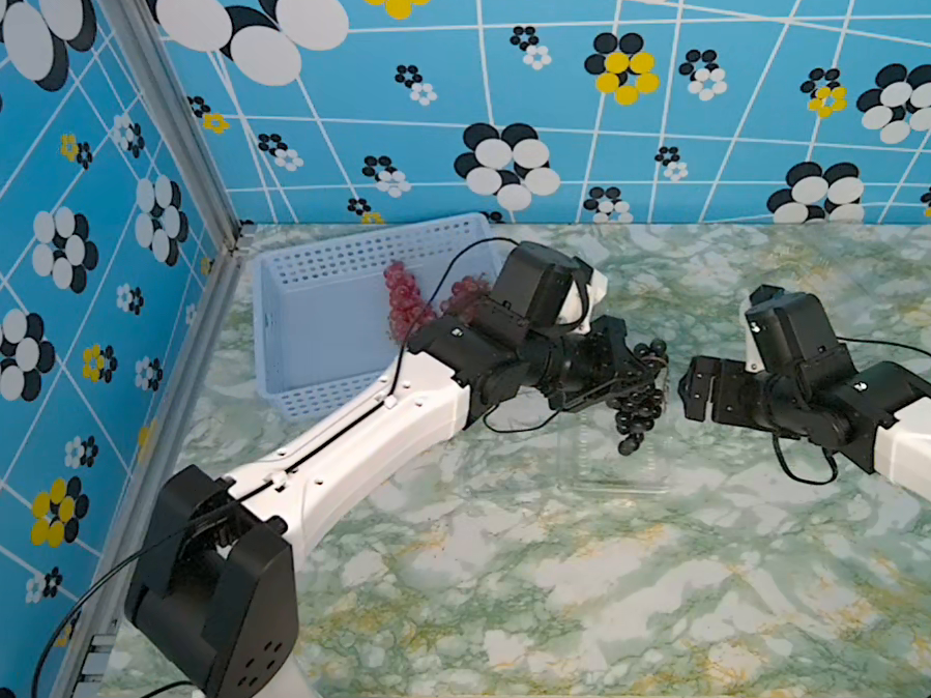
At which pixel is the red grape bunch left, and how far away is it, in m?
(400, 283), 1.120 m
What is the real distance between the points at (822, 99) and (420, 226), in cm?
60.9
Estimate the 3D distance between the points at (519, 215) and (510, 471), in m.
0.46
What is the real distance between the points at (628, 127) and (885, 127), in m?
0.38
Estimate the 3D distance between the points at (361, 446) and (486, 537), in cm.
44.0
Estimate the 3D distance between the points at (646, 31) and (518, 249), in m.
0.51
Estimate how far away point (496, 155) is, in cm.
116.9
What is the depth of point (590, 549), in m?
0.90
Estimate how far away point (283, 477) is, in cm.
47.0
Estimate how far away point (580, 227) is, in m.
1.24
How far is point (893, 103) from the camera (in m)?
1.09
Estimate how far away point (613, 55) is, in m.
1.04
